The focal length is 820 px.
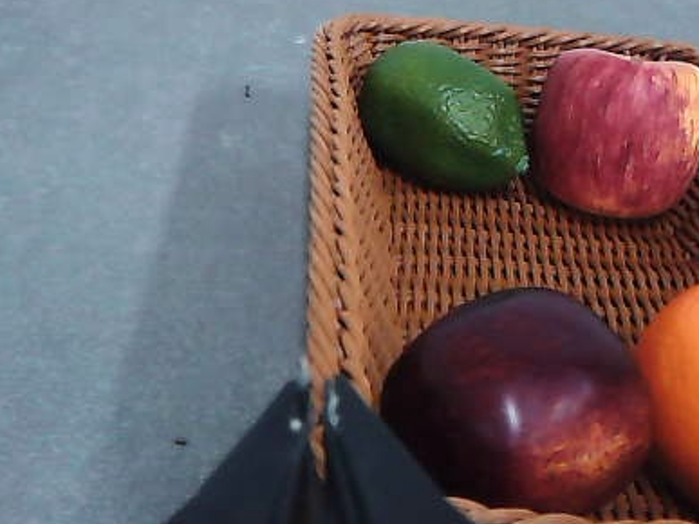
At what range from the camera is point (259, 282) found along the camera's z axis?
32.7cm

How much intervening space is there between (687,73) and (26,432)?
0.928 ft

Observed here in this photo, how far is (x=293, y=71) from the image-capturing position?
487 mm

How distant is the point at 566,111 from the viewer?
1.112 feet

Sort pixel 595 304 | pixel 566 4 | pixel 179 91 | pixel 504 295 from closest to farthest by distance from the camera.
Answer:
pixel 504 295, pixel 595 304, pixel 179 91, pixel 566 4

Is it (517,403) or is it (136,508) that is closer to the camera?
(517,403)

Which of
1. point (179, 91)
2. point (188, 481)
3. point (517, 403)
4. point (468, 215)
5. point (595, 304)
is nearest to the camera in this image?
point (517, 403)

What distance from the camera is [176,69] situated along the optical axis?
0.472m

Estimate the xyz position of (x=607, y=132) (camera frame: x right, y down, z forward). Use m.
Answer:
(0.103, -0.052, 0.330)

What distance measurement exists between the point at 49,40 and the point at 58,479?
0.323m

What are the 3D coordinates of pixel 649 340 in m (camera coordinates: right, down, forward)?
(0.087, 0.023, 0.244)

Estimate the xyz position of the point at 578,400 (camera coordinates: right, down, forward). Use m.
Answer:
(0.055, 0.033, 0.202)

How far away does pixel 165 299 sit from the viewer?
31.3cm

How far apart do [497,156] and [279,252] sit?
0.101 meters

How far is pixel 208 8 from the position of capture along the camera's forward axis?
1.811 feet

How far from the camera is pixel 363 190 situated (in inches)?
12.23

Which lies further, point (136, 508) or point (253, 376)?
point (253, 376)

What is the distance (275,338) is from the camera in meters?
0.303

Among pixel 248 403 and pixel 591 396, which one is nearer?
pixel 591 396

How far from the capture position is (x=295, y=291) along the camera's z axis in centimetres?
32.6

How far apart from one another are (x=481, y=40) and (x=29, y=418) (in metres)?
0.265

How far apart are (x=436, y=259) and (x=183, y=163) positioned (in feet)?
0.450

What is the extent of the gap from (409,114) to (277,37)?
0.680 feet
